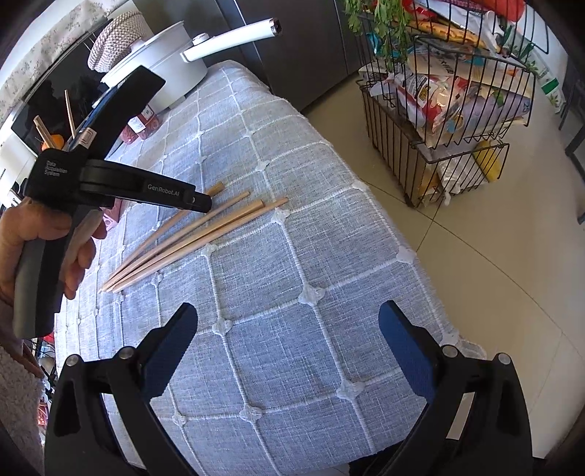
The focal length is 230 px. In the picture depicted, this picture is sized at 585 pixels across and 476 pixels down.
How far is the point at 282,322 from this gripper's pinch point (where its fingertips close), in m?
0.029

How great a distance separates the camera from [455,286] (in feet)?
1.320

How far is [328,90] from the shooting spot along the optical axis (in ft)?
2.511

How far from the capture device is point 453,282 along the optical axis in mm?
407

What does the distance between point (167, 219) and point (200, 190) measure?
0.053 m

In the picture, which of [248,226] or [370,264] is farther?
[248,226]

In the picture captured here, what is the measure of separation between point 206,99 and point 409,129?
38.1cm

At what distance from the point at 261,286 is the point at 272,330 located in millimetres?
34

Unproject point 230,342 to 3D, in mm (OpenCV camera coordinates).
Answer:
(-43, 75, 154)

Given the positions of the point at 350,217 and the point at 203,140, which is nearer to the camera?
the point at 350,217

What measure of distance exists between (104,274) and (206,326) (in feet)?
0.700

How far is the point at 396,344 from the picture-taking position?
0.084 meters

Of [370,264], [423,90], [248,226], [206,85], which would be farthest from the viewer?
[206,85]

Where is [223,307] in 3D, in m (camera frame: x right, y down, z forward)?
(-0.051, 0.052, 0.168)

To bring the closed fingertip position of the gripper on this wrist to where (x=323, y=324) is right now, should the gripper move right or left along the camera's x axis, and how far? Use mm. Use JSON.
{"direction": "right", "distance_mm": 22}

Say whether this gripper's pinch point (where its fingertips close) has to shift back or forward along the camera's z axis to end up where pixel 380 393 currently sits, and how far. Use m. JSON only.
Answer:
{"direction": "back", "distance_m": 0.018}

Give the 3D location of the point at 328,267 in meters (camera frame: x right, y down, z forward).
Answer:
(0.028, 0.018, 0.157)

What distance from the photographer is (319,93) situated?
0.689 metres

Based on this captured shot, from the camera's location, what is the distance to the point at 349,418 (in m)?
0.109

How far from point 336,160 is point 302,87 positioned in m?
0.604

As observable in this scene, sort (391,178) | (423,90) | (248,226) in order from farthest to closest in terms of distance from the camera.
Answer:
1. (391,178)
2. (423,90)
3. (248,226)

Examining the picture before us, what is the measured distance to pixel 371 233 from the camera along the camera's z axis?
159 mm

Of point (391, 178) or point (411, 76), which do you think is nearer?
point (411, 76)

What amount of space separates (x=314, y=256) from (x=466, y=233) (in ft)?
1.637

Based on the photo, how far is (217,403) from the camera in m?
0.134

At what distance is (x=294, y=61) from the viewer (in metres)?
0.525

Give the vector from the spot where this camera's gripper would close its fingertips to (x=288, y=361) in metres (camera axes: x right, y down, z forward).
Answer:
(-0.001, 0.044, 0.008)
